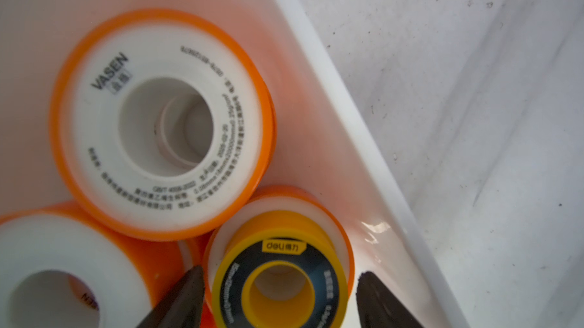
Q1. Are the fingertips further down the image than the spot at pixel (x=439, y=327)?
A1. No.

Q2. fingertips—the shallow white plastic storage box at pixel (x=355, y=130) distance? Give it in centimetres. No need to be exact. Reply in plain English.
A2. Distance from the claw tips to the shallow white plastic storage box is estimated at 7 cm.

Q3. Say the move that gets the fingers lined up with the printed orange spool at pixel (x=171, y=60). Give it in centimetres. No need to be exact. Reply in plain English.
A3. The end effector points straight at the printed orange spool at pixel (x=171, y=60) after shifting 4 cm to the left and 8 cm up.

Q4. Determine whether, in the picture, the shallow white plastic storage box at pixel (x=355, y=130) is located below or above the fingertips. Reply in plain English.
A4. In the picture, the shallow white plastic storage box at pixel (x=355, y=130) is above the fingertips.

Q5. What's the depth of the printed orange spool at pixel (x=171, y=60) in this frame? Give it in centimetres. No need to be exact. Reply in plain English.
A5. The printed orange spool at pixel (x=171, y=60) appears at a camera distance of 7 cm.

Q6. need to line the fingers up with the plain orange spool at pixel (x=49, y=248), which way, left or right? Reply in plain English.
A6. With the gripper as reference, the plain orange spool at pixel (x=49, y=248) sits to the left.

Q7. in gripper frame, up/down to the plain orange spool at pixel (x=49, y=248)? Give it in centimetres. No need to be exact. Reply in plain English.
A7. To bring the jaws onto the plain orange spool at pixel (x=49, y=248) vertically in the wrist view, the gripper should travel 3 cm up.

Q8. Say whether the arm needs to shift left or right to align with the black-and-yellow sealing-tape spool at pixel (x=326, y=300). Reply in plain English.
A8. With respect to the fingers, the black-and-yellow sealing-tape spool at pixel (x=326, y=300) is located on the right.

